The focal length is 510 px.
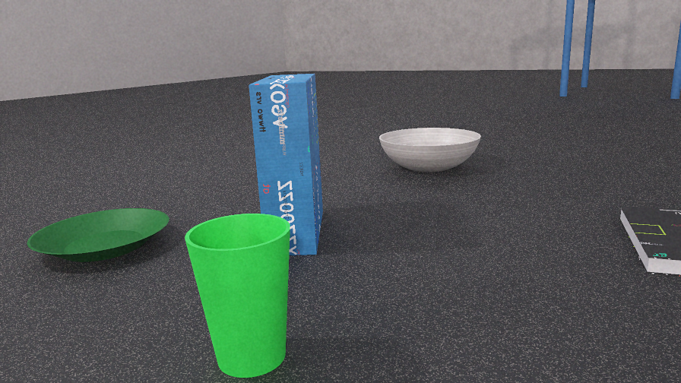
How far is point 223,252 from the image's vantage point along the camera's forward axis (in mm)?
350

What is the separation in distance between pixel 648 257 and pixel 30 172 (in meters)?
1.175

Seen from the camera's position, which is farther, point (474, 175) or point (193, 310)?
point (474, 175)

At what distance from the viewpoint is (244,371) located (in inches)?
15.33

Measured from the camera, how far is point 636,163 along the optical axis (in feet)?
3.162

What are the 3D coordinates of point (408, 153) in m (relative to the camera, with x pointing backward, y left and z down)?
(-0.925, -0.124, -0.070)

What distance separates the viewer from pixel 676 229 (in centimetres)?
59.4

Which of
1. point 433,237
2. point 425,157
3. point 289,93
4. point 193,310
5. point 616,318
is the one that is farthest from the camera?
point 425,157

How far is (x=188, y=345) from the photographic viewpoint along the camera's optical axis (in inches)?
17.25

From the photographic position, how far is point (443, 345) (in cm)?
42.1

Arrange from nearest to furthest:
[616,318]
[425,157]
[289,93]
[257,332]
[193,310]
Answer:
[257,332]
[616,318]
[193,310]
[289,93]
[425,157]

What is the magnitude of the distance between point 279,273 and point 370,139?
0.976 m

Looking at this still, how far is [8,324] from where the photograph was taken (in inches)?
19.11

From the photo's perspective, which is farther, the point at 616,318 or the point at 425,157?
the point at 425,157

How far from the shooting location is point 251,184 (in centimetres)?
94.4

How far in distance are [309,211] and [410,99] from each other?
164.7 centimetres

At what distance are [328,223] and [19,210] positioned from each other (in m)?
0.535

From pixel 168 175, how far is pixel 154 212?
32.6 cm

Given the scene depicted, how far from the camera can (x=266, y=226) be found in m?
0.419

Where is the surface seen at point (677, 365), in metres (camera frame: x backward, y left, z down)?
(-0.382, -0.255, 0.132)

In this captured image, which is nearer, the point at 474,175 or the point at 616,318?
the point at 616,318

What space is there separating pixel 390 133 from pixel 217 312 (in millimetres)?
742

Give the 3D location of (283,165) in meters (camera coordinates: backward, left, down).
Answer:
(-0.583, 0.066, -0.030)
